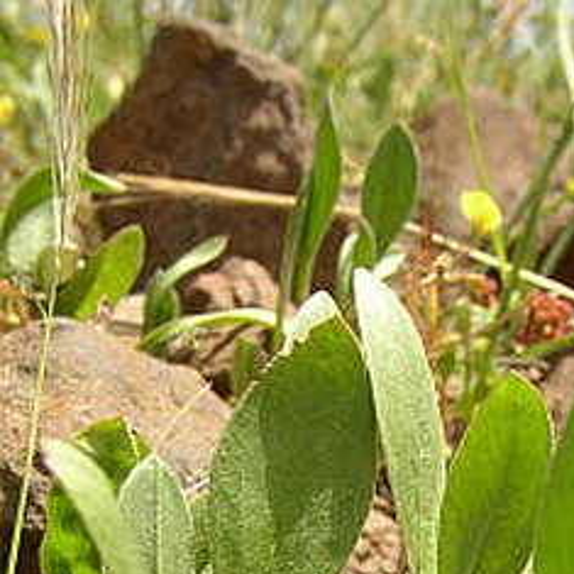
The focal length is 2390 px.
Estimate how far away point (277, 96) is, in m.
0.523
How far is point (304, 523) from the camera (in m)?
0.272
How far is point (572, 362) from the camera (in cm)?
47.3
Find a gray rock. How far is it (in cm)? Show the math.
Position in the image: (206, 140)
Endpoints: (199, 240), (213, 25)
Size in pixels = sqrt((213 - 199)^2 + (240 - 25)^2) = 215 px
True size: about 4.7 cm
Distance = focal length * true size / size in pixels = 2390 * 4.7 / 215 = 52.2 cm
